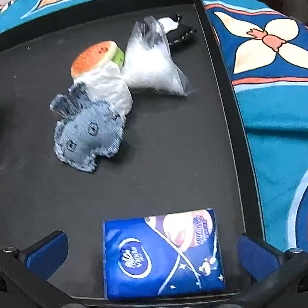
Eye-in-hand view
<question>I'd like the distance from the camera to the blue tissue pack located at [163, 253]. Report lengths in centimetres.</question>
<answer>14.0 centimetres</answer>
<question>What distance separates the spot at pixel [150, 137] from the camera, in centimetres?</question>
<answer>20.7 centimetres</answer>
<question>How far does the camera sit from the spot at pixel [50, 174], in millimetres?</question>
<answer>203 millimetres</answer>
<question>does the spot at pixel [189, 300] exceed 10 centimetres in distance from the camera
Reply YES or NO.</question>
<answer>YES</answer>
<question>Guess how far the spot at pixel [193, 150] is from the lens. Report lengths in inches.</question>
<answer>7.7 inches</answer>
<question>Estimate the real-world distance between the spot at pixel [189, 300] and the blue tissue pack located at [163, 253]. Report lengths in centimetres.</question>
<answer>3.1 centimetres</answer>
